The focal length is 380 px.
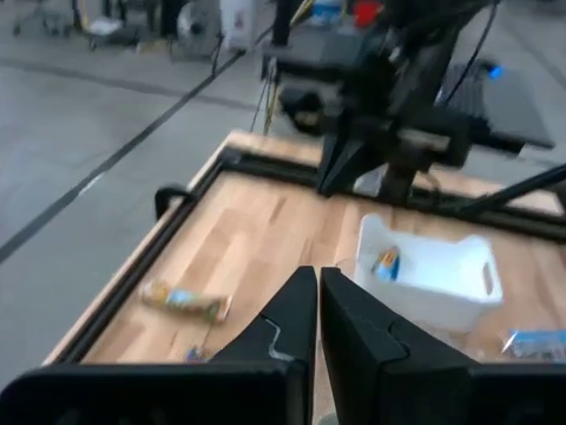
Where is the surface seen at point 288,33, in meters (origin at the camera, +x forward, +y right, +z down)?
(1.068, 0.015, -0.499)

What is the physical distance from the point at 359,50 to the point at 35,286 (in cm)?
173.5

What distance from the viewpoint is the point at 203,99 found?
3.197m

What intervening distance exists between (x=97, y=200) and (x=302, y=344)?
2235mm

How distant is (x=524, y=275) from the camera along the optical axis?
25.28 inches

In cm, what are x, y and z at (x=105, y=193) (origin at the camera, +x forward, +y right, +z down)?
(210.9, -98.4, -10.8)

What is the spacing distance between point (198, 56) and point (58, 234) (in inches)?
103.31

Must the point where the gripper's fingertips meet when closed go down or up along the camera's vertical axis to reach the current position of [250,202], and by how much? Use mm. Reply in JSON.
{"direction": "up", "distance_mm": 39}

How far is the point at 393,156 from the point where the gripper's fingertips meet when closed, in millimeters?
270

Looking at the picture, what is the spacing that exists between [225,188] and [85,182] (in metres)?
1.737

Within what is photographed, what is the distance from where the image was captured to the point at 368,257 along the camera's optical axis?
60.9cm

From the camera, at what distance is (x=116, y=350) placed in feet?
1.562

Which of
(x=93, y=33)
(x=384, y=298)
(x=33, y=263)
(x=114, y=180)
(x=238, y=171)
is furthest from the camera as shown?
(x=93, y=33)

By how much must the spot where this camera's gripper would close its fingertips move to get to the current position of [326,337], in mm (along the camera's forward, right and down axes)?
(-18, 0, 10)

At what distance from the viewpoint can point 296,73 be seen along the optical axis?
1039 millimetres

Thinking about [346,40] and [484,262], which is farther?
[484,262]

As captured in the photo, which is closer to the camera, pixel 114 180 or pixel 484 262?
pixel 484 262

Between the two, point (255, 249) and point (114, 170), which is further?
point (114, 170)

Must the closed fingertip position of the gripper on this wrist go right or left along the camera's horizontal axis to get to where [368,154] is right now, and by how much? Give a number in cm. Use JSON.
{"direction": "right", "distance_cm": 6.9}

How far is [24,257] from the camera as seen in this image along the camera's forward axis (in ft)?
5.572

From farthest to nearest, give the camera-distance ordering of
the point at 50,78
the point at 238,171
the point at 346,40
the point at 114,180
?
the point at 50,78 > the point at 114,180 > the point at 238,171 > the point at 346,40

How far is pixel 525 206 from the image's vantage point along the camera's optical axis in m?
0.797

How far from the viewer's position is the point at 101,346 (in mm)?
479

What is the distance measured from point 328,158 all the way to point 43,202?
6.955ft

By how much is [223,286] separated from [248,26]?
3.711 metres

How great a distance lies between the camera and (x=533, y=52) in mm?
4730

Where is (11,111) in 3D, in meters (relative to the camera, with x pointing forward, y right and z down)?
(2.761, -1.983, -0.735)
